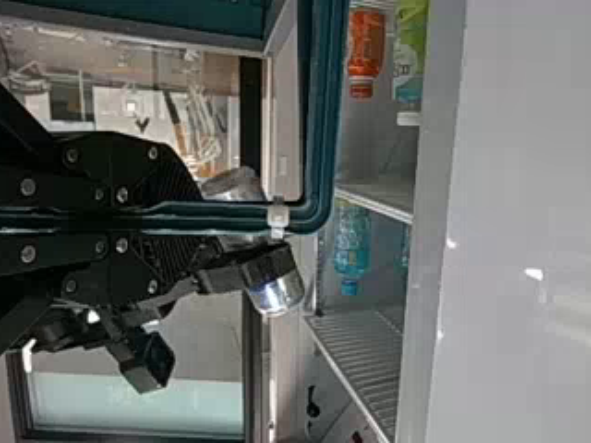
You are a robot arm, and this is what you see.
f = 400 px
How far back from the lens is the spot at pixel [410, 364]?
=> 12.7 inches
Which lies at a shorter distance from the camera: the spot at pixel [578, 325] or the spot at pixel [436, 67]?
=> The spot at pixel [436, 67]
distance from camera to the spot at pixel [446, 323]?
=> 11.5 inches
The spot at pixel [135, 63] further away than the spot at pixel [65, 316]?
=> Yes
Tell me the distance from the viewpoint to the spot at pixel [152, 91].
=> 32.1 inches
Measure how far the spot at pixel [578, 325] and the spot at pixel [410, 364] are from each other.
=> 5.9 inches
